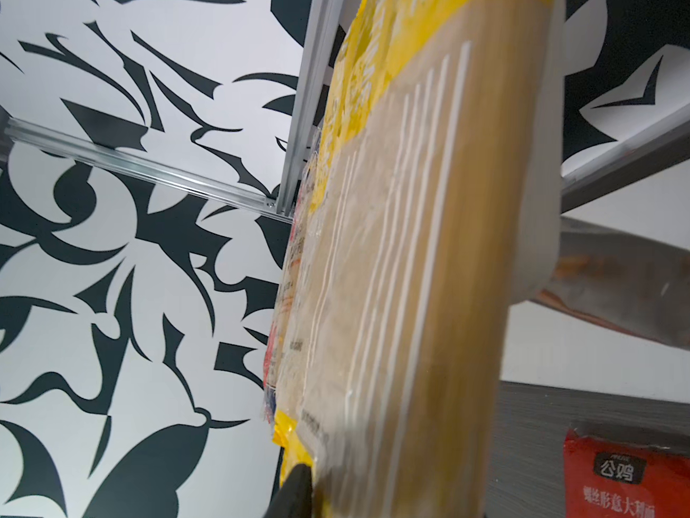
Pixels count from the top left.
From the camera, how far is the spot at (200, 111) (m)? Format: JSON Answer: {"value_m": 0.623}
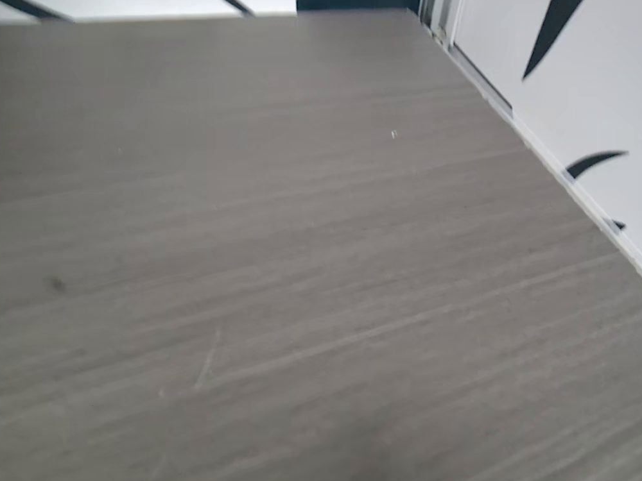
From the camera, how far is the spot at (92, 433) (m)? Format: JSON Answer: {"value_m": 0.172}
